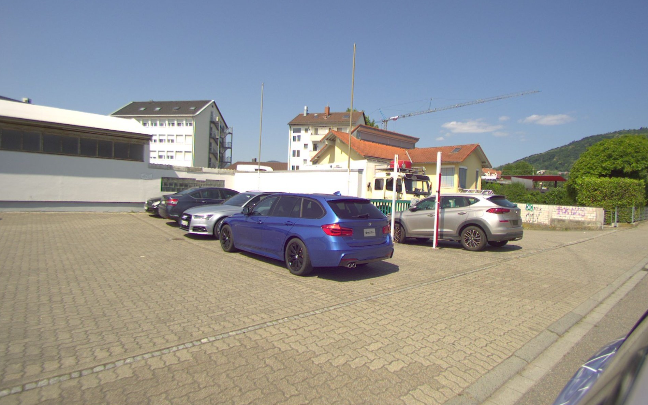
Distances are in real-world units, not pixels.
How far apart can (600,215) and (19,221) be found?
25491 millimetres

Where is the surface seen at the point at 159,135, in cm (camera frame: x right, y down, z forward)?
(-3302, -1296, 6739)

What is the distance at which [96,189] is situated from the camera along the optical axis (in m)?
14.8

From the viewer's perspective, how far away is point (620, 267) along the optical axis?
7785 mm

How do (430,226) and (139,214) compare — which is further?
(139,214)

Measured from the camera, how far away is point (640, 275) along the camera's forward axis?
277 inches

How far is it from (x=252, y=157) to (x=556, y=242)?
64.3 m

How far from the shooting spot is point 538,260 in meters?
8.05

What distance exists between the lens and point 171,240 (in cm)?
951

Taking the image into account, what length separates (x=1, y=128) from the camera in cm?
1277

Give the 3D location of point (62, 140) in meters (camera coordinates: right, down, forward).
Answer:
(-10.93, -2.50, 14.01)

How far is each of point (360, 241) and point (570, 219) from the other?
18.8m

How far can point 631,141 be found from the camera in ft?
74.2

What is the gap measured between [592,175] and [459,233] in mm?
18612

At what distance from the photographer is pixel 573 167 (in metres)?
28.8

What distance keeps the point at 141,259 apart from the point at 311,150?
178 feet

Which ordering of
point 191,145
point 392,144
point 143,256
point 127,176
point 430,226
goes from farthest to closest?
point 191,145 > point 392,144 > point 127,176 > point 430,226 > point 143,256

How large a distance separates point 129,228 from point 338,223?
28.2 ft

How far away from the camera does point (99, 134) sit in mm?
14869

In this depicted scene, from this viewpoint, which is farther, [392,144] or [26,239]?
[392,144]

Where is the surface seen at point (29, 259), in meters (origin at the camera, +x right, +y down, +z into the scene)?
(-5.43, 1.02, 6.21)

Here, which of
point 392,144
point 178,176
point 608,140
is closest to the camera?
point 178,176

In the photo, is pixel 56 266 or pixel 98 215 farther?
pixel 98 215
